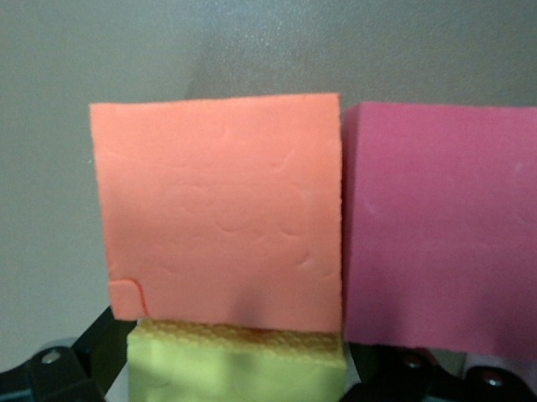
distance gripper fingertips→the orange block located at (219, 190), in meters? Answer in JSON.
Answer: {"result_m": 0.096}
